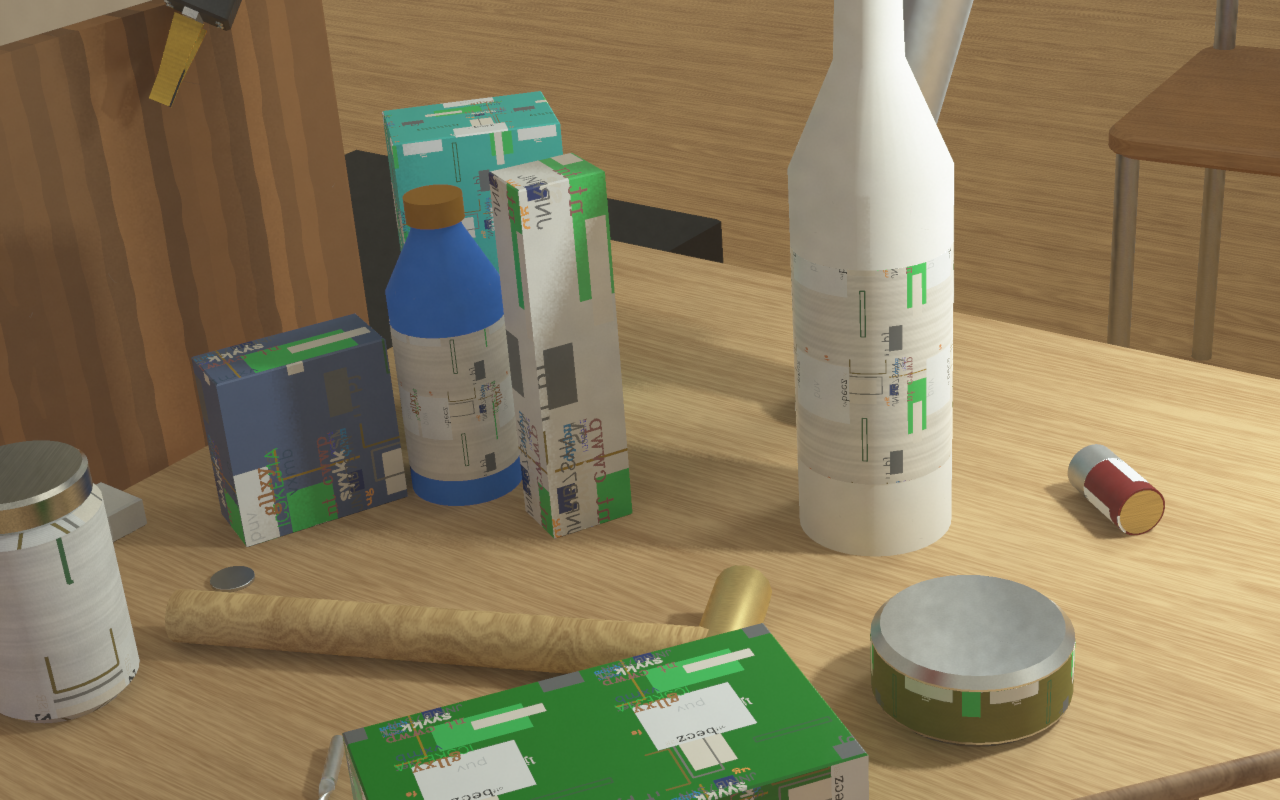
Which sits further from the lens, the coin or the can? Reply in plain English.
The coin is further away.
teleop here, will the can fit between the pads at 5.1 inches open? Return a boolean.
True
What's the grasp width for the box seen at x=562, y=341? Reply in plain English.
My estimate is 2.1 inches.
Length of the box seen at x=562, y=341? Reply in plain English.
Best guess, 7.5 inches.
